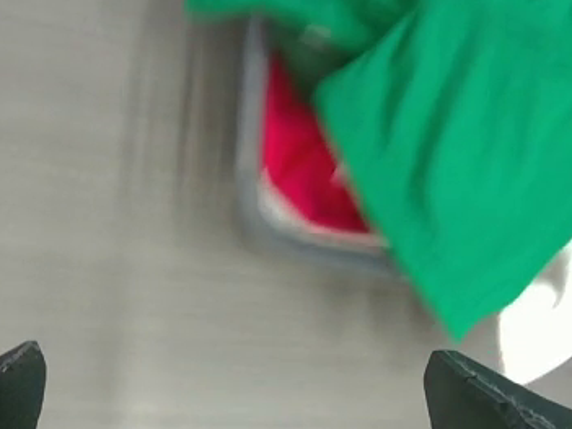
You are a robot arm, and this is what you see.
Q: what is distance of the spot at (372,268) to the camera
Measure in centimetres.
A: approx. 39.3cm
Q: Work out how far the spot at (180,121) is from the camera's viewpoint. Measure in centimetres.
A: approx. 41.5cm
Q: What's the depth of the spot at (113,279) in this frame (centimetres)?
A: approx. 36.8cm
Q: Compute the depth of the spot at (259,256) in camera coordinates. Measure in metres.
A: approx. 0.412m
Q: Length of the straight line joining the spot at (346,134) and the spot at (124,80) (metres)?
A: approx. 0.154m
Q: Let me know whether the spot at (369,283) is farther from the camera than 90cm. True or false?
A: false
